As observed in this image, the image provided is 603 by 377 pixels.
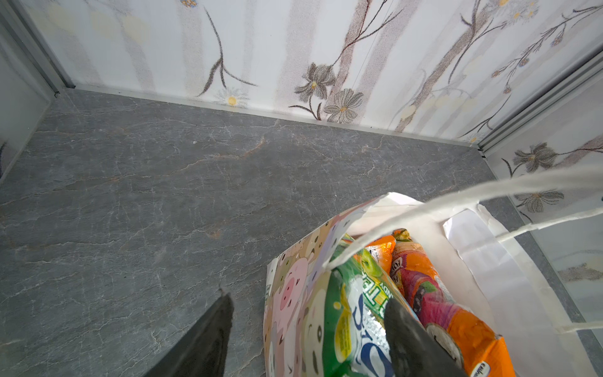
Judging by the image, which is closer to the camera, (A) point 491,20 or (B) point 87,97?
(B) point 87,97

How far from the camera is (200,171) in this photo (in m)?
0.387

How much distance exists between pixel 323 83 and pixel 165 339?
526mm

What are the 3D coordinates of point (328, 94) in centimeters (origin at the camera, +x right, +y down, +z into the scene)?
(5.0, -21.8, 53.4)

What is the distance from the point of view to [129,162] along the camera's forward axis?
35.7 centimetres

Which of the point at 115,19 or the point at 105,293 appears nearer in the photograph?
the point at 105,293

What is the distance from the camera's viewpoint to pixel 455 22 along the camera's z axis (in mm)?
444

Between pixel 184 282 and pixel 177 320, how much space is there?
1.73 inches

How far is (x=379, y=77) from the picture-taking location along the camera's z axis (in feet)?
1.702

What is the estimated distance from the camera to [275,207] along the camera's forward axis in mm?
398

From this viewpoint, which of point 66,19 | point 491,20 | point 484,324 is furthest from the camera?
point 491,20

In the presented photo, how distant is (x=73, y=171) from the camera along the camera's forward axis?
0.326m

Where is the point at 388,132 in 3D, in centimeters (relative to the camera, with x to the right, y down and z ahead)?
(23.6, -14.9, 62.3)

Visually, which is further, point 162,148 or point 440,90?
point 440,90

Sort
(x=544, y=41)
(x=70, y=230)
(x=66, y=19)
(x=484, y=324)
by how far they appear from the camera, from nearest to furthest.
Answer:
1. (x=484, y=324)
2. (x=70, y=230)
3. (x=66, y=19)
4. (x=544, y=41)

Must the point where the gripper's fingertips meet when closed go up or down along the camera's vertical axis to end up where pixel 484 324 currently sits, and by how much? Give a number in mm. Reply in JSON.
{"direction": "down", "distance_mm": 40}

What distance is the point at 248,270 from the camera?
0.332 m

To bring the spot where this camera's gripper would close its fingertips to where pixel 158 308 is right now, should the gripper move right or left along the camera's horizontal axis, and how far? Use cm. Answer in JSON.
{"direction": "left", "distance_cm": 19.8}

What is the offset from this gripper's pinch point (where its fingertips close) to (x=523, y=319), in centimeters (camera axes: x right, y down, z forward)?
(18.4, 5.5, 8.5)

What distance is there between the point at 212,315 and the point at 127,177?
0.379 meters

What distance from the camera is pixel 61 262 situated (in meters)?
0.271

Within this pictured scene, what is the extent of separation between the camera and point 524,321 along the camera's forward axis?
0.179 metres

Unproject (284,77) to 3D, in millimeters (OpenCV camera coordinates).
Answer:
(-54, -232, 481)

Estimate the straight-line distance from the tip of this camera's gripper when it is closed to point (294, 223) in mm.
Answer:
301

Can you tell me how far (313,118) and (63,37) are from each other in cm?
48.8

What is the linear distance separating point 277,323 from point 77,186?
0.370 m

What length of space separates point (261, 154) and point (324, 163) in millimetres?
144
